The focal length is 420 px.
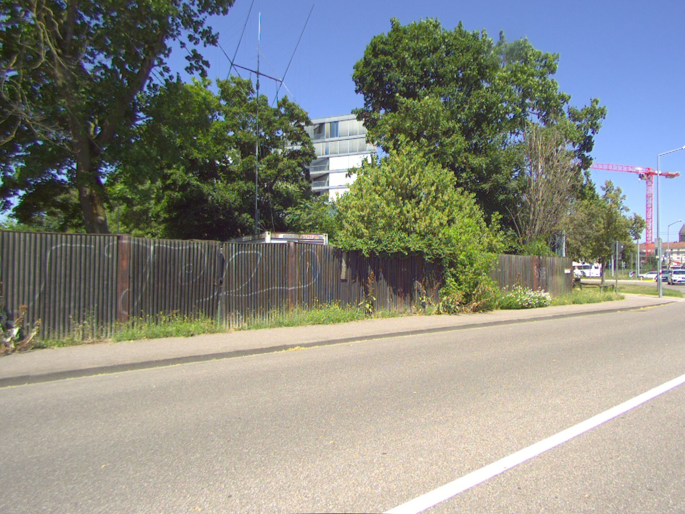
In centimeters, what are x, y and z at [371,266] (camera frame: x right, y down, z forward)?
(87, 26, 1273)

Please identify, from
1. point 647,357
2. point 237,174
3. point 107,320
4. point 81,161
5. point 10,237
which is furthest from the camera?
point 237,174

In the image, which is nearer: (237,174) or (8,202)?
(8,202)

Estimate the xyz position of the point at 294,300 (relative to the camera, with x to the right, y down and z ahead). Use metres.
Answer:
(-1.26, 1.08, 11.06)

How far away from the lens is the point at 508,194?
942 inches

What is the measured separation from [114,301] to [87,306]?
0.51 m

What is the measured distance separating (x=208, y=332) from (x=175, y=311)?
928 millimetres

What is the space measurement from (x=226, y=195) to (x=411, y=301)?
55.3ft

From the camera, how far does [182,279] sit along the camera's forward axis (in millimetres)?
9382

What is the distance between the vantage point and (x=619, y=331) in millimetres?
10072

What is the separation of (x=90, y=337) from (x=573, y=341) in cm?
974

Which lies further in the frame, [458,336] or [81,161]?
[81,161]

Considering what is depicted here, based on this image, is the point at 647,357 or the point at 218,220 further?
the point at 218,220

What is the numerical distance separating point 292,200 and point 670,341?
28617mm

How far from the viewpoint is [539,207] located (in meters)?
20.3

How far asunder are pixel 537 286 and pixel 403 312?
8775 mm

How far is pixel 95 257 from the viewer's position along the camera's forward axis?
8.48 m

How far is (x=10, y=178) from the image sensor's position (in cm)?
1385

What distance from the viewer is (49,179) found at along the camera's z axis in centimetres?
1766

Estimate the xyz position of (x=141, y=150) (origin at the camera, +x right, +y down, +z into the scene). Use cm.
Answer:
(-700, -358, 1475)

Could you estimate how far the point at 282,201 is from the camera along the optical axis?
94.2 feet

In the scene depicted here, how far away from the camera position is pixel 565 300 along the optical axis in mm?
18543

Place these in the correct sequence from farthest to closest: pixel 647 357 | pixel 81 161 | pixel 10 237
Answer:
pixel 81 161 > pixel 10 237 > pixel 647 357
